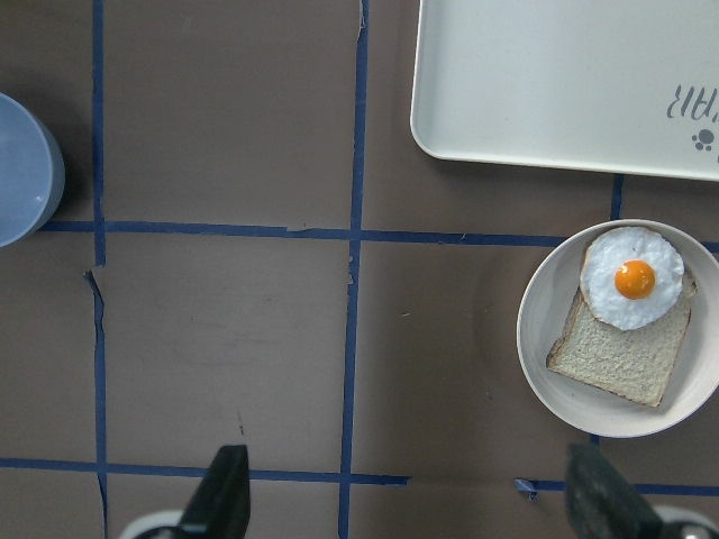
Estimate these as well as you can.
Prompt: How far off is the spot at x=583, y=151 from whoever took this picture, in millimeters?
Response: About 476 mm.

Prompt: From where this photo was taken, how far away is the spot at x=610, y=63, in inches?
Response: About 18.5 in.

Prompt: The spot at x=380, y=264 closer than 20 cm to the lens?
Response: No.

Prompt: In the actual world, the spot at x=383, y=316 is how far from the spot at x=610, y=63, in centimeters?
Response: About 30.8 cm.

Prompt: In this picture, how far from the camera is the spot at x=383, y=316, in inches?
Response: About 19.5 in.

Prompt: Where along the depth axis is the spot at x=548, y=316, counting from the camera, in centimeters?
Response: About 48.5 cm.

